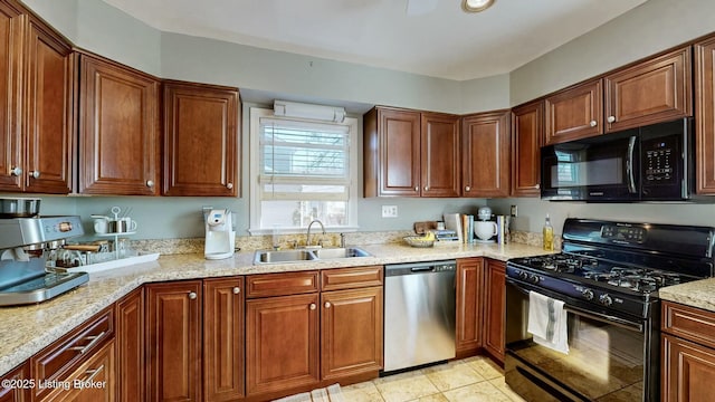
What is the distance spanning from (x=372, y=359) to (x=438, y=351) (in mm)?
562

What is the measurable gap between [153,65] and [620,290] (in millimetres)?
3084

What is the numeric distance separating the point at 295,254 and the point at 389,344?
40.3 inches

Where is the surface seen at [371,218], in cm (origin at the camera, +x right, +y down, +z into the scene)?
(14, 17, 288)

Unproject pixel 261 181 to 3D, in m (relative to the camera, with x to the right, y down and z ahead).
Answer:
(-0.82, -0.17, 2.54)

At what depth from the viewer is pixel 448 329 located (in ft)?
7.78

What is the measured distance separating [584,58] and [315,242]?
2502 mm

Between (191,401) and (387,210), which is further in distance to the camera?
(387,210)

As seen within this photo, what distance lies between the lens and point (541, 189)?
2.33m

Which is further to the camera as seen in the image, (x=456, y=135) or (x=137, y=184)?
(x=456, y=135)

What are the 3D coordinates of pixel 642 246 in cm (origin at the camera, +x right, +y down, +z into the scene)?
(185, 29, 191)

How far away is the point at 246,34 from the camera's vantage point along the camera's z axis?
212 centimetres

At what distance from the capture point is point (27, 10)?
4.35 ft

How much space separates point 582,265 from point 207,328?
2461 mm

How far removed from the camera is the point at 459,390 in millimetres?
2111

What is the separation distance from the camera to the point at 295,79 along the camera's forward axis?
2328 millimetres

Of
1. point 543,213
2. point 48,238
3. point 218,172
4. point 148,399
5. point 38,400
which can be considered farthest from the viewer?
point 543,213

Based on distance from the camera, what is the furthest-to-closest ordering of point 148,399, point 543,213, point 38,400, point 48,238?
point 543,213 > point 148,399 > point 48,238 > point 38,400

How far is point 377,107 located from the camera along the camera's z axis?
257cm

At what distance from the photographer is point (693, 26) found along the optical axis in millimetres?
1567

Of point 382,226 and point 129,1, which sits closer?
point 129,1

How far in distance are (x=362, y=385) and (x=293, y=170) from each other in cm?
181

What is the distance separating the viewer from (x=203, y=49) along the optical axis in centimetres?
213
